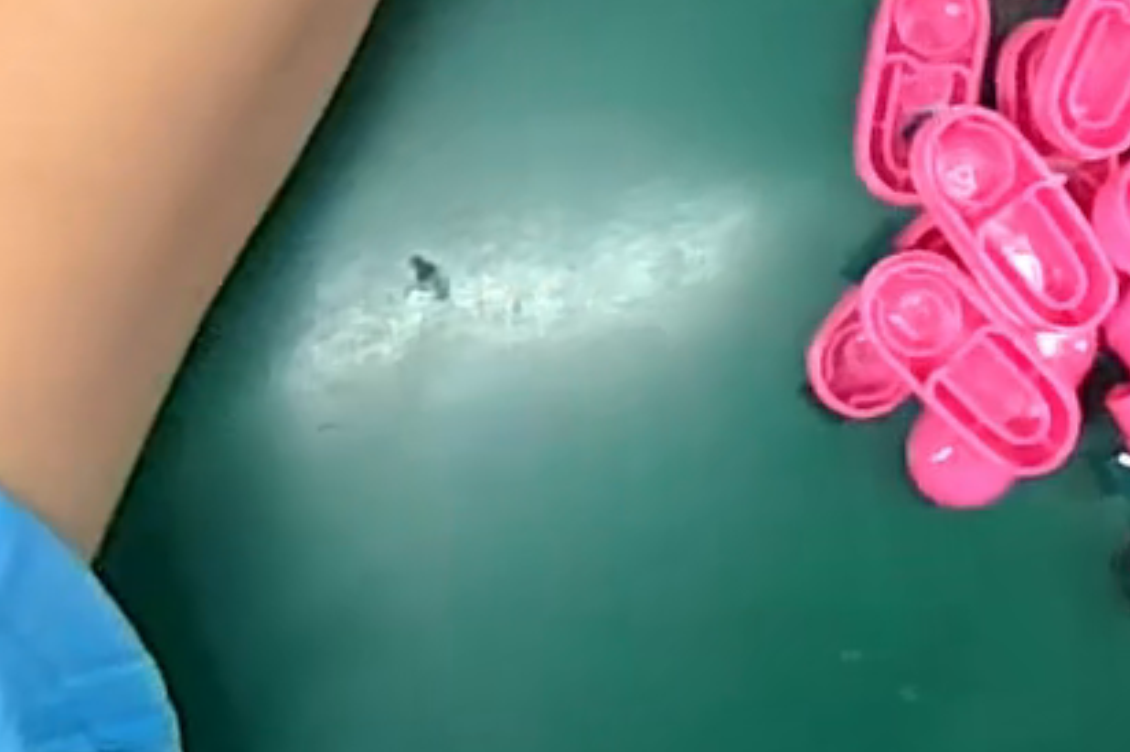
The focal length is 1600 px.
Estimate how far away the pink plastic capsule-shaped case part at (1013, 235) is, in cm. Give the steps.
Opposite edges: (931, 114), (1091, 331)
Physical size ≈ 3.6 cm
Apparent size = √((1091 − 931)² + (331 − 114)²) = 270 px
Depth = focal length × physical size / apparent size = 1600 × 3.6 / 270 = 21.3 cm
